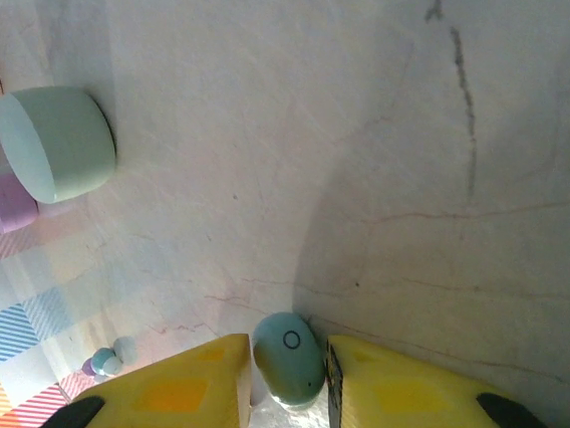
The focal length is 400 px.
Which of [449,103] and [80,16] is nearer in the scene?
[449,103]

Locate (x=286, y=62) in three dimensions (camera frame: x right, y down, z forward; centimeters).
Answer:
(0.0, -2.8, 7.3)

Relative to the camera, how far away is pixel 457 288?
6.5cm

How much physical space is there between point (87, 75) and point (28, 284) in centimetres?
46.6

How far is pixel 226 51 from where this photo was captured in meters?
0.083

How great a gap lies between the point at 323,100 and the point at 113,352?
10.48 inches

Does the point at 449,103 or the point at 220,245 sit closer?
the point at 449,103

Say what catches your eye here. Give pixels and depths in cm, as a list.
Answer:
- mint earbud (289, 357): 9.1 cm

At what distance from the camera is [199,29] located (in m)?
0.087

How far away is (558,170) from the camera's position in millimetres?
49

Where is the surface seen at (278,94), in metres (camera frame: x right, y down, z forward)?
(-0.001, -0.024, 0.077)

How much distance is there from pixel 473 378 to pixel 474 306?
15mm

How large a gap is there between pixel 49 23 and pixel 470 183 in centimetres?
16.0

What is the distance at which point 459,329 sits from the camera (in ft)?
0.223

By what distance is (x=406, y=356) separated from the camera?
7.8 cm

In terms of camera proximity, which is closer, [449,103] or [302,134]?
[449,103]

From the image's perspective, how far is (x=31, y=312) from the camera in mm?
601

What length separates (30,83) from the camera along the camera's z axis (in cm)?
18.8
